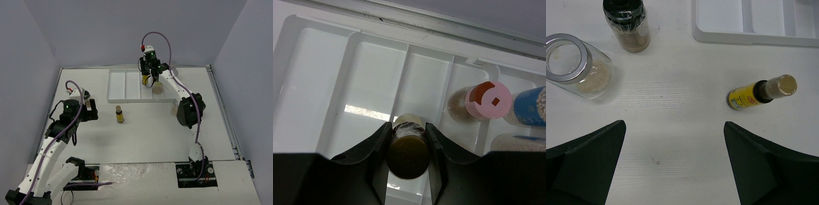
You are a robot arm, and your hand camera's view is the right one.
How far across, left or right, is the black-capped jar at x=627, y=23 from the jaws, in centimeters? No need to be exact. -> left 7
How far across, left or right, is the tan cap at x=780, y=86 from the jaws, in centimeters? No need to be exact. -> right 13
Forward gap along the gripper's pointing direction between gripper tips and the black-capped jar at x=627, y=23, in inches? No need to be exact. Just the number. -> 6
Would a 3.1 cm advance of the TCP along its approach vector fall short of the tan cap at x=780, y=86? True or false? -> true
